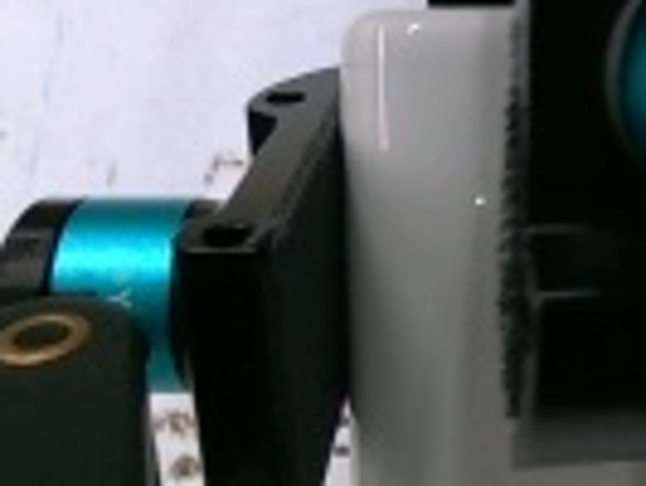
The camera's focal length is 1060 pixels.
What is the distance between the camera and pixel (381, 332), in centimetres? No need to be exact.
Pixel (381, 332) sits about 8cm away.
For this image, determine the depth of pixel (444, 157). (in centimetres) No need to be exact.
It's roughly 7cm from the lens.
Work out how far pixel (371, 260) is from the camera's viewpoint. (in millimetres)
I'd estimate 76mm.
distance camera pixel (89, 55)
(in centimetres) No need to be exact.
Somewhere near 32cm.
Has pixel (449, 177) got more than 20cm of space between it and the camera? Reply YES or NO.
NO
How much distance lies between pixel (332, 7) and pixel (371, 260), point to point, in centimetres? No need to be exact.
About 23cm.
